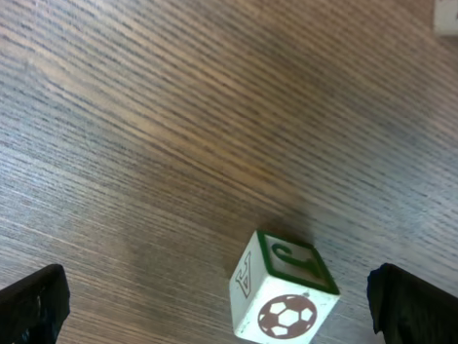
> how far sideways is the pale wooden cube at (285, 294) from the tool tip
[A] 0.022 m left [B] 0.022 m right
B
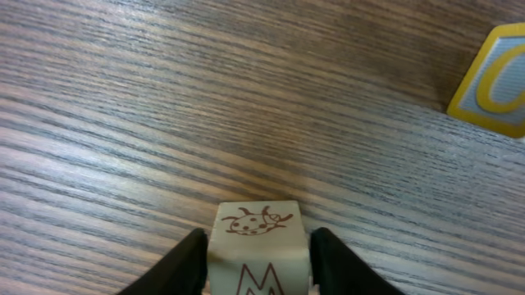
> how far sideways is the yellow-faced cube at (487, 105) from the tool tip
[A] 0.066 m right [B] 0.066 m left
A
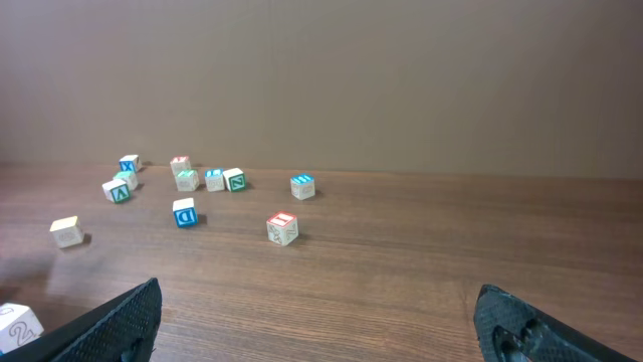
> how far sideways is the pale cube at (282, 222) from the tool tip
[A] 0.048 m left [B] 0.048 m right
A
